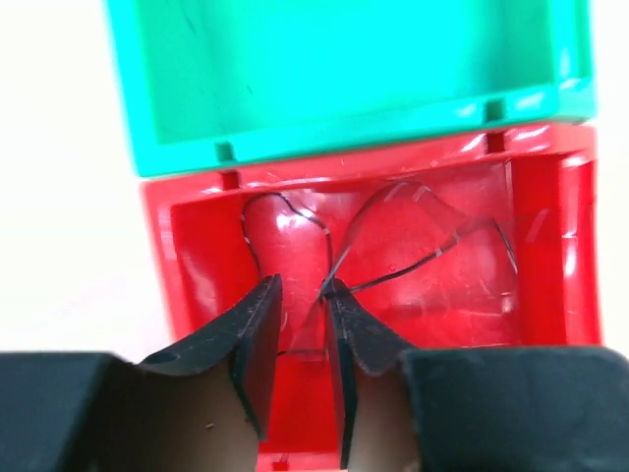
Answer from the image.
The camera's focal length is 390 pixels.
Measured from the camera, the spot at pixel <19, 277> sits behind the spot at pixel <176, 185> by 10.5 cm.
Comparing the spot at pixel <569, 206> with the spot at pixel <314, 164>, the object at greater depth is the spot at pixel <569, 206>.
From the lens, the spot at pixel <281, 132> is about 13.0 cm away.
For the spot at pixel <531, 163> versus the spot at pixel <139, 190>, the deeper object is the spot at pixel <139, 190>.
